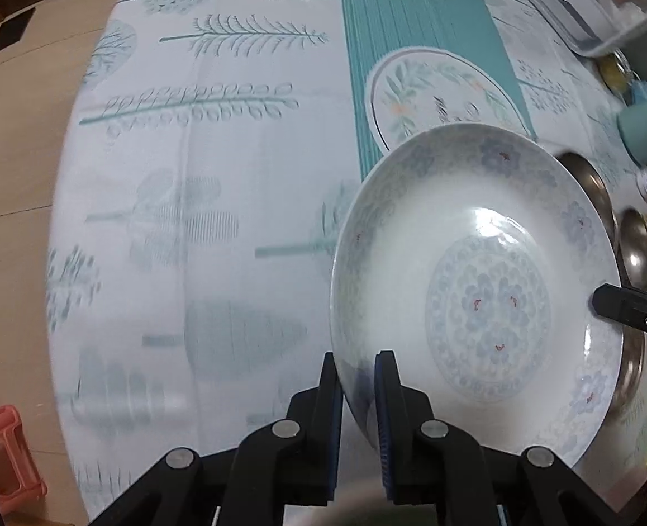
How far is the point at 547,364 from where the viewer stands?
0.15 m

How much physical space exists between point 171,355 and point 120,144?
0.551 feet

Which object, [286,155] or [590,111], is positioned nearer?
[286,155]

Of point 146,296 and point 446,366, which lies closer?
point 446,366

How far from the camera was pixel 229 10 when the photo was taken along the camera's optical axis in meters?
0.27

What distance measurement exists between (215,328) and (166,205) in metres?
0.10

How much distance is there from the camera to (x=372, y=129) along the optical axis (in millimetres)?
277

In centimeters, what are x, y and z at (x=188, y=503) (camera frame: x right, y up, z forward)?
(-2.9, -4.9, 5.4)

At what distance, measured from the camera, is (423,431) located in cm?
7.1

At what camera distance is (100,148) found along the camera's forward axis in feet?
0.73

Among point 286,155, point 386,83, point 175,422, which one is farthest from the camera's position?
point 386,83

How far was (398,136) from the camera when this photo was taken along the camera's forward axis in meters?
0.28

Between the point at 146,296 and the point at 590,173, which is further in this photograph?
the point at 590,173

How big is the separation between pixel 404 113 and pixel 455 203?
17.7 cm

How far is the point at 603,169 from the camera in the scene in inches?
14.25

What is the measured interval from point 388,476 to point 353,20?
0.38 metres

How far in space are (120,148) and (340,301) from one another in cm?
22.5

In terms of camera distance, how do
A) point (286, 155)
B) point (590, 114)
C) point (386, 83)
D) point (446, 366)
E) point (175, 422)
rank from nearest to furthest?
point (446, 366) → point (175, 422) → point (286, 155) → point (386, 83) → point (590, 114)

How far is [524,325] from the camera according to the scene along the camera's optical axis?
0.492 ft

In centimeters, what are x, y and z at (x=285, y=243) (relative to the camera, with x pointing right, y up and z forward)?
(-2.8, 1.4, 24.7)

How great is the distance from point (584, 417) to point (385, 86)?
307 millimetres

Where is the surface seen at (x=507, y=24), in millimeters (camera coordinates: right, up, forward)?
(260, 360, 364)

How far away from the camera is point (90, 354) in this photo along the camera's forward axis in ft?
0.66
